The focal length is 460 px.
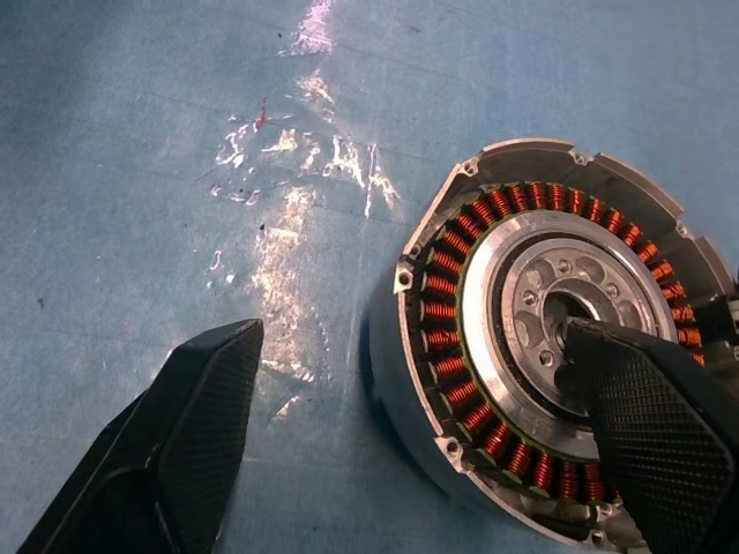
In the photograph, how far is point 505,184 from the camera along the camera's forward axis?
122 mm

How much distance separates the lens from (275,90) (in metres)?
0.14

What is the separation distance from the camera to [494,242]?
10.9 cm

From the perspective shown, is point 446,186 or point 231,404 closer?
point 231,404

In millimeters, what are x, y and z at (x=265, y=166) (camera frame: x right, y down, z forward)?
(-28, -32, 131)

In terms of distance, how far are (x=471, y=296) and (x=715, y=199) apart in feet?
0.48

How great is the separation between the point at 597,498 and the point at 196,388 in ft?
0.27

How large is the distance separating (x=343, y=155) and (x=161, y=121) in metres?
0.05

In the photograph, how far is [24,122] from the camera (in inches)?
4.60

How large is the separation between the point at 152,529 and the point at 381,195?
0.334ft

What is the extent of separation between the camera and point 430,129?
0.15 meters

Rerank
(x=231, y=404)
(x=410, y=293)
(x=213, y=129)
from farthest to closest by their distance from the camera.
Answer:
(x=213, y=129), (x=410, y=293), (x=231, y=404)

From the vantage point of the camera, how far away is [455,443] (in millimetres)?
91

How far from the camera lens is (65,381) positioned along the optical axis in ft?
0.32

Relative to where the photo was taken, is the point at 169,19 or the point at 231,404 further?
the point at 169,19

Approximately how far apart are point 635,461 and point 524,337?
34 millimetres

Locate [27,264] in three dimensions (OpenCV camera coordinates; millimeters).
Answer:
(-79, -3, 105)

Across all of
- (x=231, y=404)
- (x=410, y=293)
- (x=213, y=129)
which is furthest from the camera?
(x=213, y=129)

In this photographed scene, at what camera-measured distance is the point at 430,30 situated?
0.552 ft

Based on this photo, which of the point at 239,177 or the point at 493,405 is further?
the point at 239,177

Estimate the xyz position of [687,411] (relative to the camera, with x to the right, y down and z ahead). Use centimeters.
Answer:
(4.8, 2.0, 6.7)

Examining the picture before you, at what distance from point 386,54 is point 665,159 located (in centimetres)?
12.0

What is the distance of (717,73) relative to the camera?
208 millimetres
